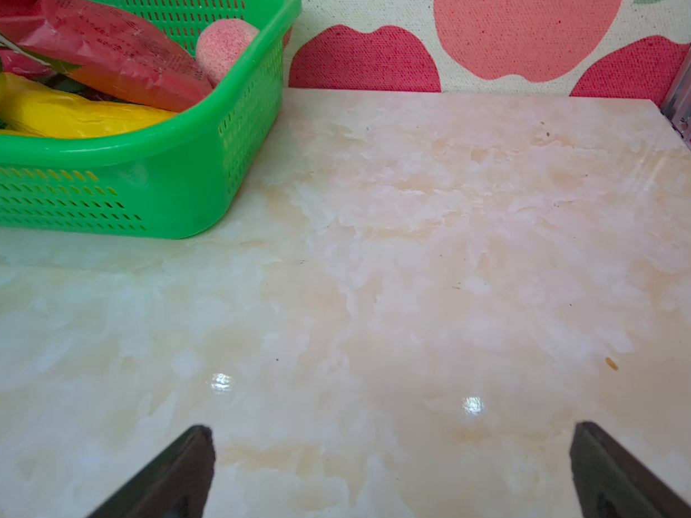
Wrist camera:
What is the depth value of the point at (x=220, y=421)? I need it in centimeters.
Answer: 20.3
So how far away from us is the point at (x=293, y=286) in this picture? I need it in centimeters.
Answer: 25.4
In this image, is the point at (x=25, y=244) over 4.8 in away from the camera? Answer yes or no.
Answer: yes
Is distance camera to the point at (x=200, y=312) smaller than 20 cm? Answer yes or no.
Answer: no
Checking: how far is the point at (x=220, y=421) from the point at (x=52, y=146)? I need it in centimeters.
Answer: 14.9
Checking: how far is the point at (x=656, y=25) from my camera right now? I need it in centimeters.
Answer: 33.8
